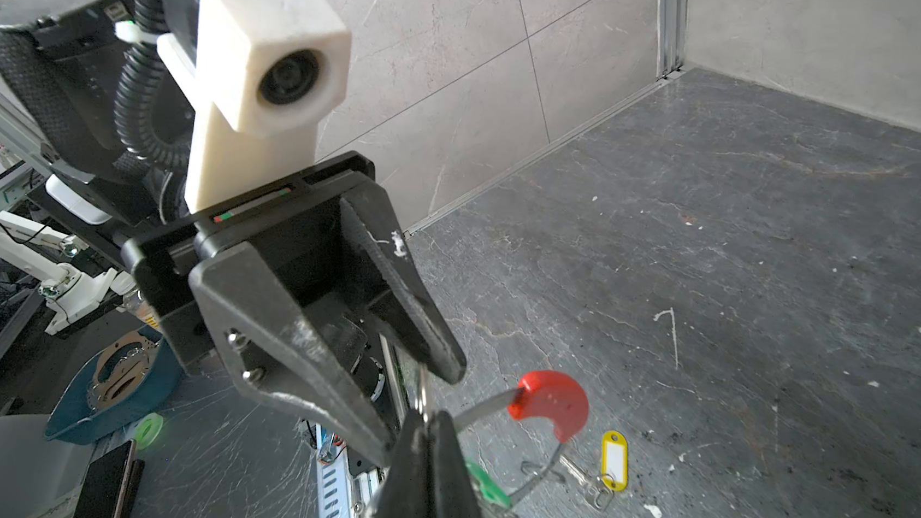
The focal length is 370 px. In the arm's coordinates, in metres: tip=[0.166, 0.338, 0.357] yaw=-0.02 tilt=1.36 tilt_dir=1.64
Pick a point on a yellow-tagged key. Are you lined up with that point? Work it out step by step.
Yellow-tagged key: pixel (612, 458)
Spot straight below the gripper: below the picture
Offset right in the picture: about 0.061 m
Offset up in the picture: about 0.090 m
Picture right, in the arm's axes = (cos(yaw), sin(yaw)) = (cos(-0.02), sin(-0.02)) = (1.000, -0.020)
Picture up, in the arm's axes = (-sin(yaw), cos(yaw)) = (0.020, 1.000)
Move = offset right * picture right + offset up * picture up = 0.061 * (1.000, -0.020) + 0.090 * (0.020, 1.000) = (0.063, 0.089) m
Target = tip + move = (0.166, 0.338) + (0.063, 0.089) = (0.229, 0.427) m
Distance to move = sqrt(0.063^2 + 0.089^2) = 0.109 m
Lined up (within 0.02 m)? 0.109 >= 0.02, so no
